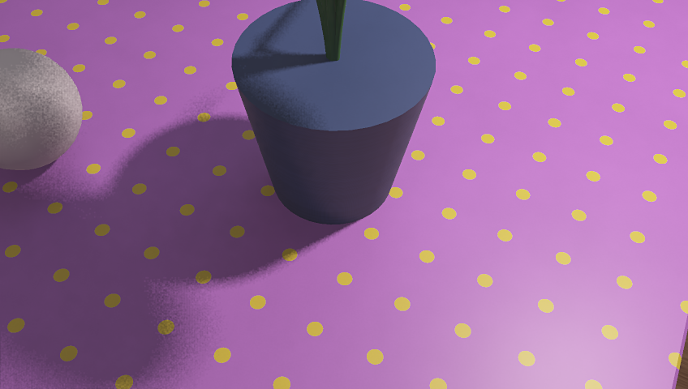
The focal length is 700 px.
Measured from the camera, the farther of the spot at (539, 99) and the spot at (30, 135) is the spot at (539, 99).
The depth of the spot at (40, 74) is thirty-seven centimetres.
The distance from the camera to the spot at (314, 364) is thirty-three centimetres.
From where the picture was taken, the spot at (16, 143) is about thirty-six centimetres away.
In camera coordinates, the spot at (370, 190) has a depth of thirty-six centimetres.
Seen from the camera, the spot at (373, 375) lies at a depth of thirty-three centimetres.
